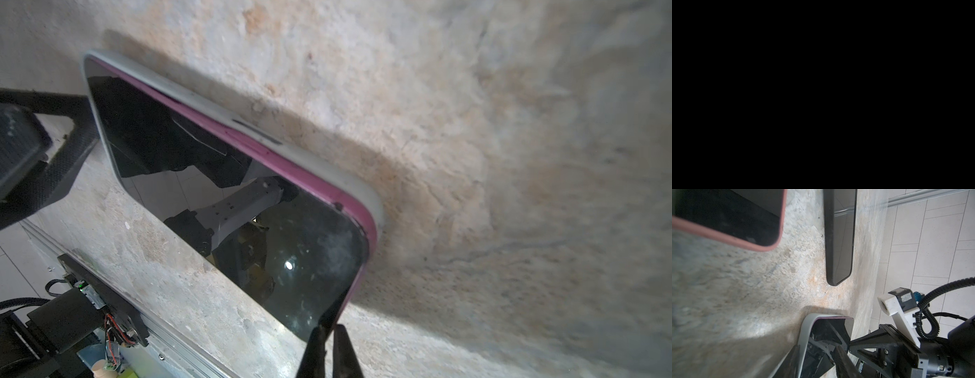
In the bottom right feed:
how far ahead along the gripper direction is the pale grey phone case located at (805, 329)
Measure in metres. Roughly 0.015 metres
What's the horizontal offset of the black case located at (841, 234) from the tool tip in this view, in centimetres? 3.0 centimetres to the right
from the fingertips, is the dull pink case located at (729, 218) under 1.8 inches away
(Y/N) N
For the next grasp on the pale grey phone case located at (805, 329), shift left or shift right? Left
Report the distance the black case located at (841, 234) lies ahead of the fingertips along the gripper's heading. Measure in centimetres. Roughly 8.5 centimetres
